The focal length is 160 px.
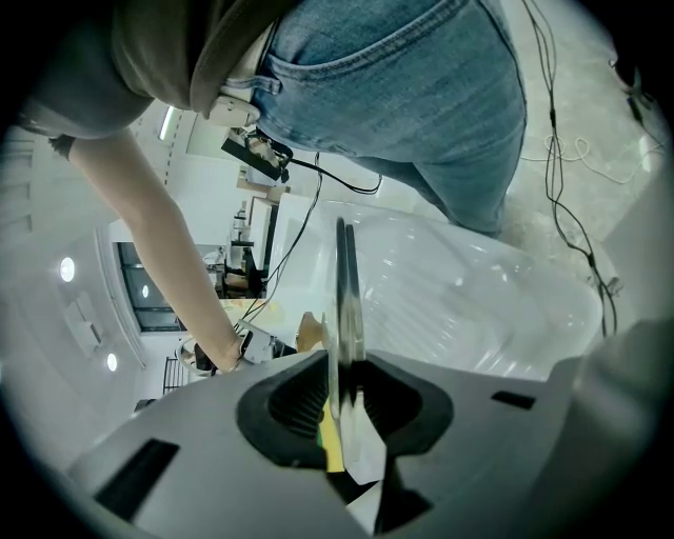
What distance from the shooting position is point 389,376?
2.59 inches

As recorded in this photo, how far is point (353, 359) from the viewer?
0.087 meters

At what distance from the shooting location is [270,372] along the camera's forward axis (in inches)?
2.57

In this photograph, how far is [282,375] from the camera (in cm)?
6.4

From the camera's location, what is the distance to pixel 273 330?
1.463 ft

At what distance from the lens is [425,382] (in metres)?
0.055

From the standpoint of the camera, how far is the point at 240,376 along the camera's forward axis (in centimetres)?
6.0
